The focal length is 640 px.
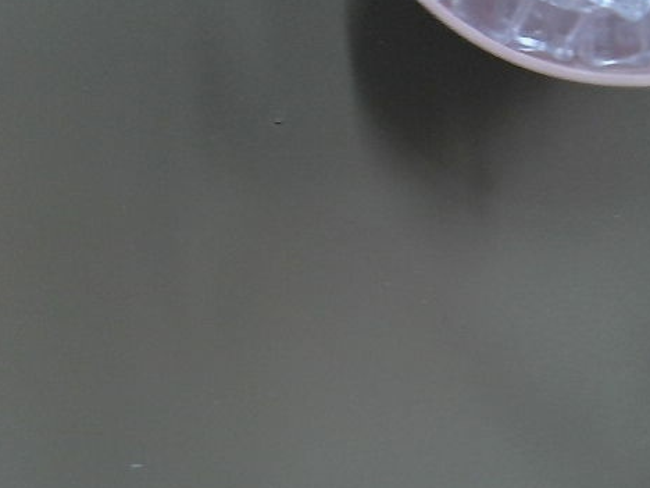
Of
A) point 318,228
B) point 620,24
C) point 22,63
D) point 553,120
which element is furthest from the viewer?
point 22,63

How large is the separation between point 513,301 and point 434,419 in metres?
0.073

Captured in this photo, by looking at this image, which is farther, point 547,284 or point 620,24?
point 547,284

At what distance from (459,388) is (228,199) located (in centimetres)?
15.1

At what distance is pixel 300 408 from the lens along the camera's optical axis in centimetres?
33.7

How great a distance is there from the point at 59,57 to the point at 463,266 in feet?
0.754

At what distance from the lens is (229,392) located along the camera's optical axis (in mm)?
345

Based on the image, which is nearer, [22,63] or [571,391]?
[571,391]

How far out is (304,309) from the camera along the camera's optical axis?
0.329m

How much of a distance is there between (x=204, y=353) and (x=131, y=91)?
0.140 meters

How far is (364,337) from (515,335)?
0.075 meters

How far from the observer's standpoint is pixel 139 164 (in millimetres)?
339

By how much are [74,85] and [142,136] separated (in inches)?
1.73

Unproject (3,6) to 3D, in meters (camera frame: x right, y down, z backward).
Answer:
(-0.163, -0.121, -0.344)

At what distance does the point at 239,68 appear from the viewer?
32.1 centimetres

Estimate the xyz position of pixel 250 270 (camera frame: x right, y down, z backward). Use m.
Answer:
(-0.038, 0.014, -0.333)

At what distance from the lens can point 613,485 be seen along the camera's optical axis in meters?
0.307

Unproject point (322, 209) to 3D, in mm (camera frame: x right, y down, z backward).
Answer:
(-1, -17, -321)

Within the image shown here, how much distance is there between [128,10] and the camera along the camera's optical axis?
0.330 meters

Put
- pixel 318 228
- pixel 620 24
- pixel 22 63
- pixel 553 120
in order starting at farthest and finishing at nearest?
pixel 22 63 → pixel 318 228 → pixel 553 120 → pixel 620 24

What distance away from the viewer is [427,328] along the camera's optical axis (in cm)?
31.7

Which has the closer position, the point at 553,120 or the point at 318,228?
the point at 553,120

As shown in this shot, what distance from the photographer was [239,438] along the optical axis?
0.347m
